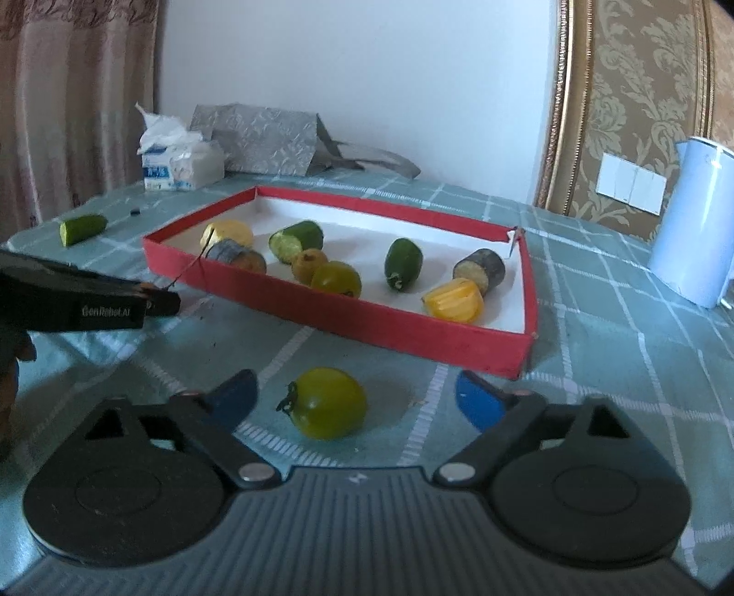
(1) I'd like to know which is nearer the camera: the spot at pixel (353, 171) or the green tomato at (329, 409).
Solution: The green tomato at (329, 409)
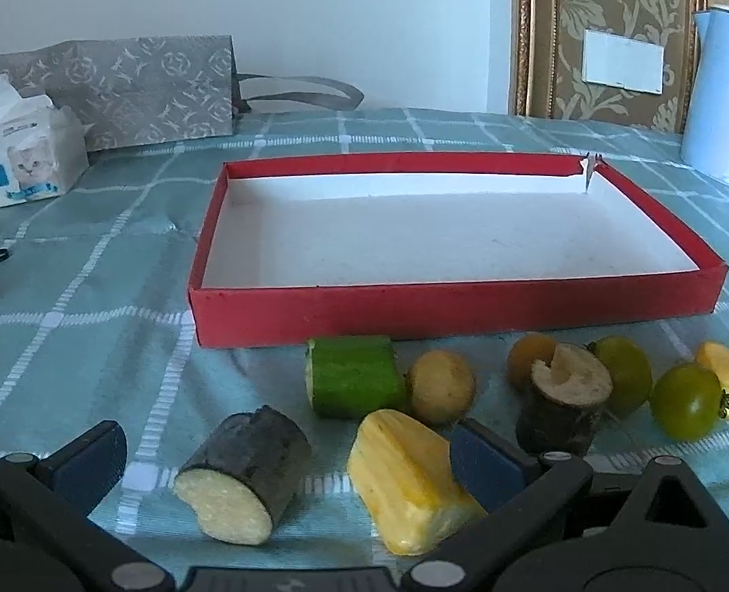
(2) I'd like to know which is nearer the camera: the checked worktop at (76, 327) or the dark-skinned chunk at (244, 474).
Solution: The dark-skinned chunk
